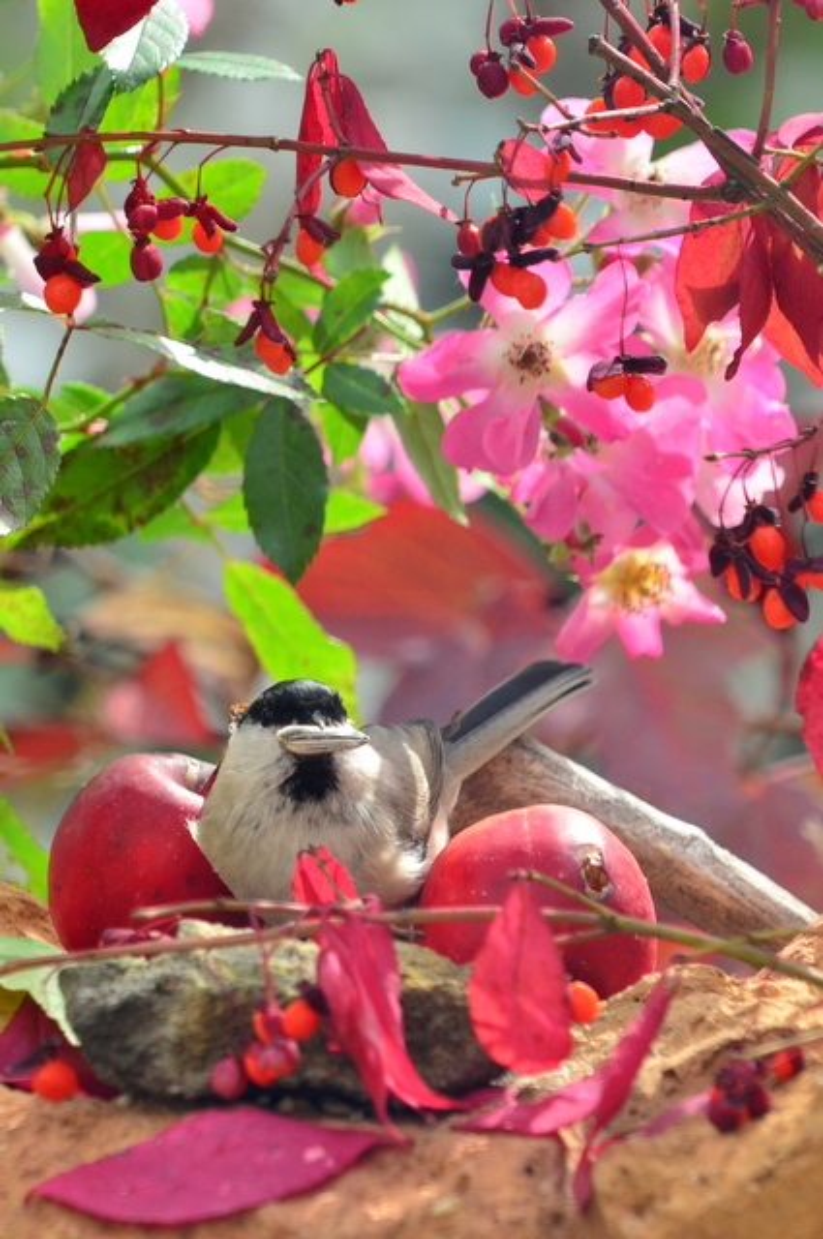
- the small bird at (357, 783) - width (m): 0.05
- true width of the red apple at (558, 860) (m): 0.05
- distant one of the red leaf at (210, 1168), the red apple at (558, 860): red apple
